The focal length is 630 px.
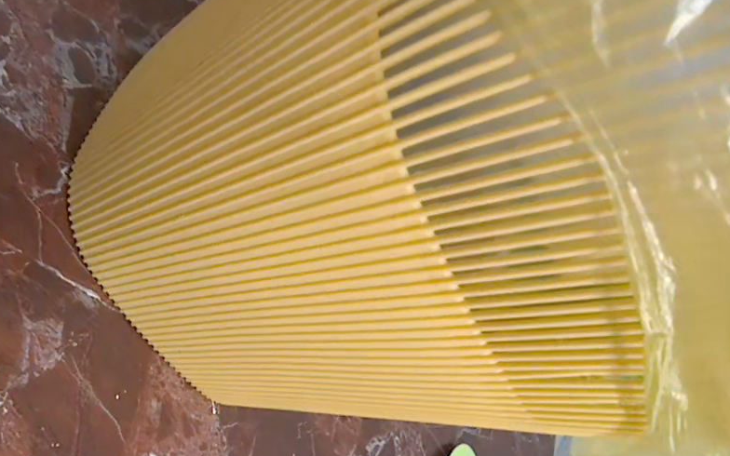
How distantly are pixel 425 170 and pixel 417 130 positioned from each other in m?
0.011

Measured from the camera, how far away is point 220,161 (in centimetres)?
24.6

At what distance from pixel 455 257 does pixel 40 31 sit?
26.1cm

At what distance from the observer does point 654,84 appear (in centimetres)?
16.3

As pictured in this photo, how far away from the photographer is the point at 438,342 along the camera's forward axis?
230 millimetres

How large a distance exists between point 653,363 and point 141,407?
10.03 inches

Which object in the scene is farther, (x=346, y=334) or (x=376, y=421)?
(x=376, y=421)

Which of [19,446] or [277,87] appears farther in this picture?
[19,446]

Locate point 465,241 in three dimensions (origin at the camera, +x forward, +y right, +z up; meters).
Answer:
(0.205, 0.027, -0.005)

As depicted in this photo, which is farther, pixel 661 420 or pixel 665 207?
pixel 661 420

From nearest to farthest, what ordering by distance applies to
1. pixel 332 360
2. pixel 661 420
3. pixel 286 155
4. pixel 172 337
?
pixel 661 420 < pixel 286 155 < pixel 332 360 < pixel 172 337

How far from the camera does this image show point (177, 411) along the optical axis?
361 millimetres

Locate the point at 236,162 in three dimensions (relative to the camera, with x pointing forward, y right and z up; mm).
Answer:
(241, -49, 23)

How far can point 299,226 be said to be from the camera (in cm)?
23.1

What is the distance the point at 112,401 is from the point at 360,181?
7.94 inches

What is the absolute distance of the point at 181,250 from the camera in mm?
270

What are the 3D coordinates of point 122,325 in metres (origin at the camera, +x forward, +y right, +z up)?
(0.338, -0.138, -0.050)

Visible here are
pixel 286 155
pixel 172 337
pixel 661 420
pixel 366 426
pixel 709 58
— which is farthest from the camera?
pixel 366 426

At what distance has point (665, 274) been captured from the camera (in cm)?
17.7

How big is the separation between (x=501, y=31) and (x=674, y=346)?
8.6 cm

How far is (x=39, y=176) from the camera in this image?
0.312 meters

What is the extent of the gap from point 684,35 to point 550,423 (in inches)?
5.04

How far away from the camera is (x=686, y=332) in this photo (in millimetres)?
182
